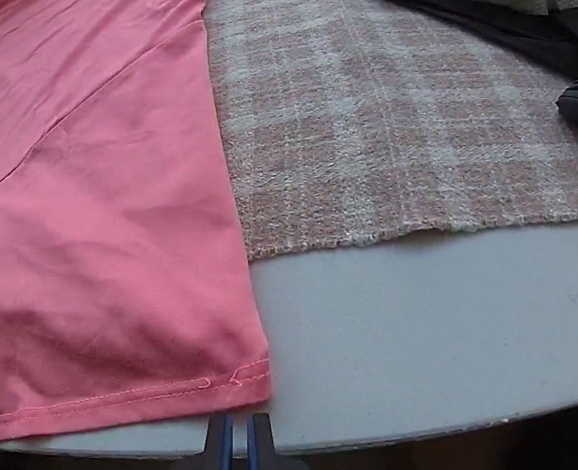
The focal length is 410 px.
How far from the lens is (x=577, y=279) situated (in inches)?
5.24

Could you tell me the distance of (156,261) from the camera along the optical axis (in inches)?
7.24

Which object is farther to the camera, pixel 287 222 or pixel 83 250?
pixel 83 250

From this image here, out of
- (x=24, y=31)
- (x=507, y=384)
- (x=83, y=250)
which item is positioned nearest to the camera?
(x=507, y=384)

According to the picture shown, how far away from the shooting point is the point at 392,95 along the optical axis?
186 mm

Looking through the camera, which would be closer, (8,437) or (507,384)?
(507,384)

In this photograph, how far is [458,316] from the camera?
0.443 ft

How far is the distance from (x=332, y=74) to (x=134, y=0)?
205 mm

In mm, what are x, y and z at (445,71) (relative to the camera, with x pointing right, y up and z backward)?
(82, 87, -191)

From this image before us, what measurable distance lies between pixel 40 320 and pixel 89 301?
32 millimetres

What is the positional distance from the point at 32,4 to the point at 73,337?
45.1 centimetres

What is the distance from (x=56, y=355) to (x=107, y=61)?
0.20 metres

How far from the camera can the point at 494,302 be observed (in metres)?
0.14

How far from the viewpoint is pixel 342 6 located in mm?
230

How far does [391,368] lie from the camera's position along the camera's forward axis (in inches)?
5.15

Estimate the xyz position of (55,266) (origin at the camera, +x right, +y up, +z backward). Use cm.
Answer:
(-12.4, -1.2, -19.4)

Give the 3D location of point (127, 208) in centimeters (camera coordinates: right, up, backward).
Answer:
(-8.5, 1.6, -20.8)

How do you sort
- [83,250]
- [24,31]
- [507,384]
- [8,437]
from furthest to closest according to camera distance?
1. [24,31]
2. [83,250]
3. [8,437]
4. [507,384]

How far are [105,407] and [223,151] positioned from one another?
127mm

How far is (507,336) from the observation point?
12.9cm

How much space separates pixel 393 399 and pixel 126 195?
6.73 inches

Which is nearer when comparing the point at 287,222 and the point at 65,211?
the point at 287,222

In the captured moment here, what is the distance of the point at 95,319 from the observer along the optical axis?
168 mm
